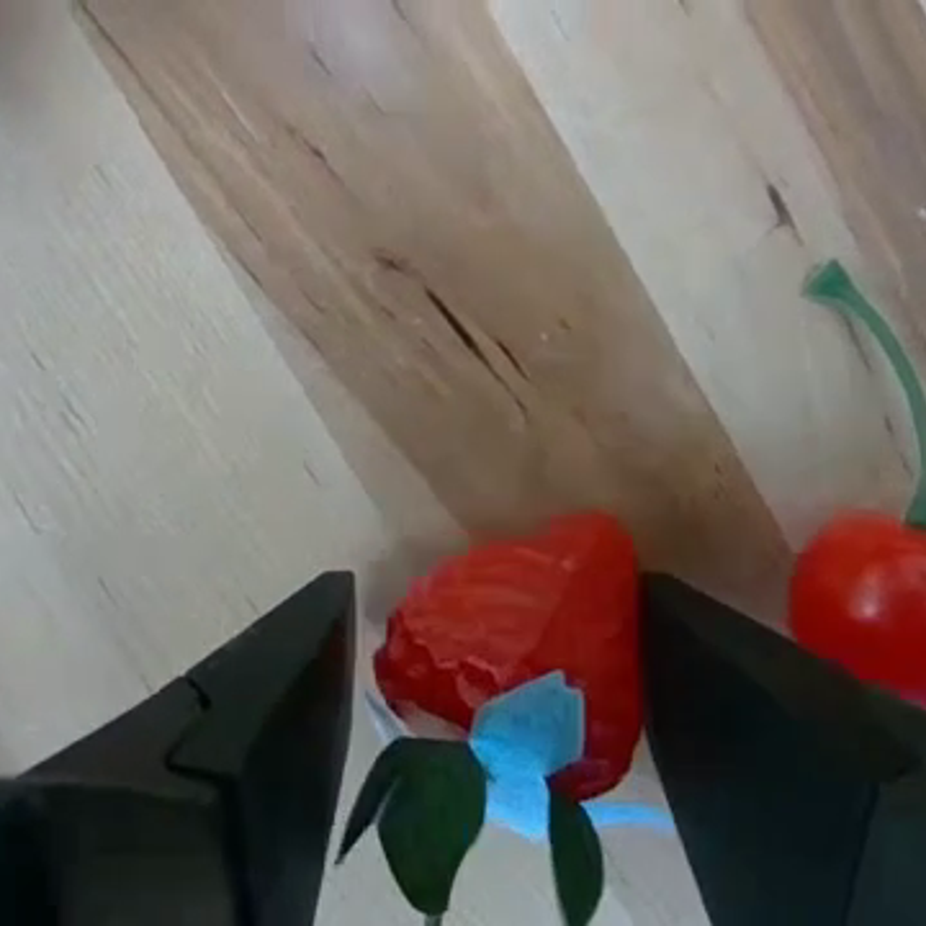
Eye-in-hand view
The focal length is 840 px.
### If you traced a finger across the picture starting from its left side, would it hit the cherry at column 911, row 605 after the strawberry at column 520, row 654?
Yes.

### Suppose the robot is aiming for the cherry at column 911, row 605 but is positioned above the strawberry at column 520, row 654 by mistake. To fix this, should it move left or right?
Right.

